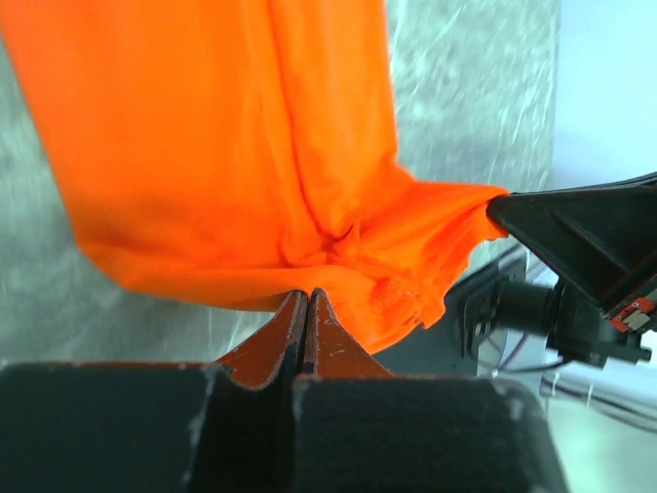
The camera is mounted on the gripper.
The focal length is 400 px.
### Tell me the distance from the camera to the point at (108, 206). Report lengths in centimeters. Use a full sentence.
The range from the camera to the point at (108, 206) is 16.8 cm.

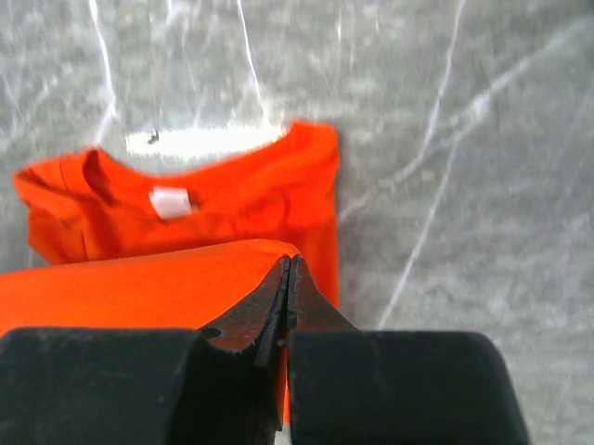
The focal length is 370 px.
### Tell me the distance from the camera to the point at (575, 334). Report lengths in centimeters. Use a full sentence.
The range from the camera to the point at (575, 334) is 26.0 cm.

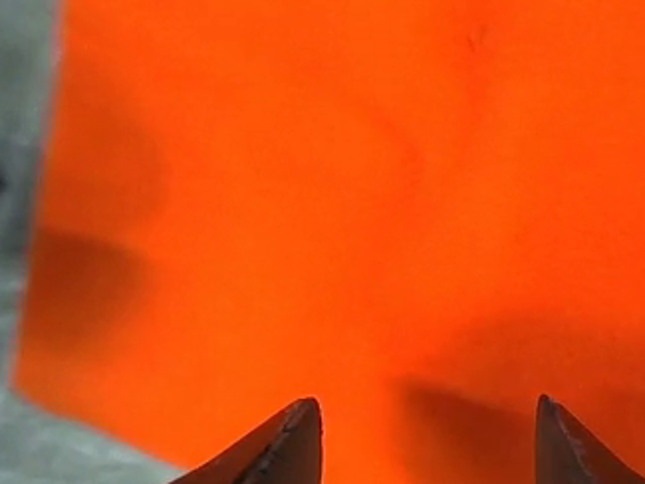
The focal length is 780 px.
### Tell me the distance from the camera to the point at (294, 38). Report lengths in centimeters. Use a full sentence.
The range from the camera to the point at (294, 38) is 19.1 cm.

